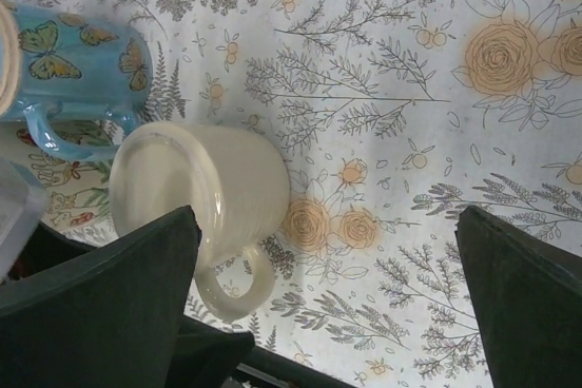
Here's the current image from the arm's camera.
In a frame centered on the handle at pixel (230, 307) with image x pointing right, is the x coordinate of the beige mug at pixel (74, 179) positive or negative?
1) positive
2) negative
2
Starting at the handle at pixel (230, 307) in the picture, which horizontal direction leads away from the beige mug at pixel (74, 179), right or left?
1) left
2) right
2
If you rotated this photo by 180 degrees, would the handle at pixel (230, 307) be the lower of the two, compared with the beige mug at pixel (74, 179)?
1) no
2) yes
1
